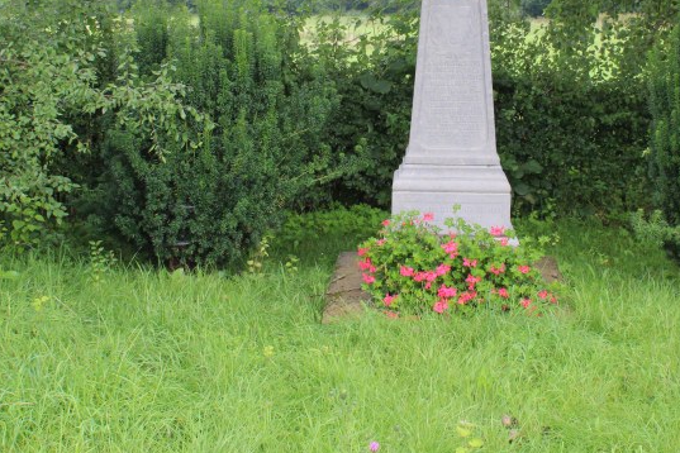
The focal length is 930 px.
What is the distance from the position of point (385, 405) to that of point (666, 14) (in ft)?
17.4

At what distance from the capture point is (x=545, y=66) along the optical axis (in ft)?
24.1

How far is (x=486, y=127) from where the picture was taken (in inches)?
220

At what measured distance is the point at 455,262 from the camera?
4.89 m

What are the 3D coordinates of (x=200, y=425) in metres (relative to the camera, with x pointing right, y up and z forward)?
(-0.52, -0.74, 3.60)

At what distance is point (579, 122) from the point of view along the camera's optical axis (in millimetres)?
7274

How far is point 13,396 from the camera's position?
3.68 meters

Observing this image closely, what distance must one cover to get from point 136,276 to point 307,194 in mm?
2035

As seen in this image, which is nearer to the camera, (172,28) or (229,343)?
(229,343)

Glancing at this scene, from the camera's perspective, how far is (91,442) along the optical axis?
11.5 feet

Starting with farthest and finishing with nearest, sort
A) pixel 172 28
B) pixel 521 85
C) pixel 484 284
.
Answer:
pixel 521 85, pixel 172 28, pixel 484 284

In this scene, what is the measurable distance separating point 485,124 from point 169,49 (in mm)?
1965

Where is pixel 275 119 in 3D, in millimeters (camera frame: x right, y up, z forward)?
(-391, 654, 5675)

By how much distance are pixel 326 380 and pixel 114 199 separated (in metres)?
2.37

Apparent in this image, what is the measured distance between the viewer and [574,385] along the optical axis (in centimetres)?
384

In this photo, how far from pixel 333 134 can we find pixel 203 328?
316cm

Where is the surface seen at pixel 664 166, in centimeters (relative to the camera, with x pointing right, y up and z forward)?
(190, 35, 533)

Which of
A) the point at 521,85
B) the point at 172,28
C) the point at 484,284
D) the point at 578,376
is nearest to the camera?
the point at 578,376

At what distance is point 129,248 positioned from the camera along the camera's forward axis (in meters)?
6.14

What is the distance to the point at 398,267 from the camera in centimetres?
494

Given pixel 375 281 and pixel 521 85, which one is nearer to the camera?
pixel 375 281

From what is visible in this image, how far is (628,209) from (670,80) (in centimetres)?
228

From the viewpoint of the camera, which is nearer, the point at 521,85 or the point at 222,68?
the point at 222,68
